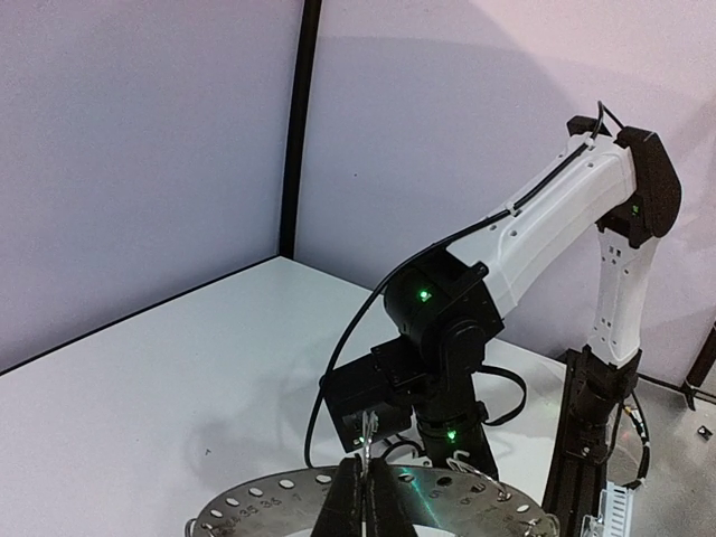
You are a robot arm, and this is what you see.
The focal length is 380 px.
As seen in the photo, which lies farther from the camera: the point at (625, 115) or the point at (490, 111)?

point at (490, 111)

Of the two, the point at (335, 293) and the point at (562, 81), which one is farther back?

point at (335, 293)

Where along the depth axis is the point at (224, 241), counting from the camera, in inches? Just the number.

32.0

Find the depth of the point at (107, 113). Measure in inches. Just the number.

19.2

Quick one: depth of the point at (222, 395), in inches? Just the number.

19.2

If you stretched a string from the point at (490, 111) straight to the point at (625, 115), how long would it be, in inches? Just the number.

10.1

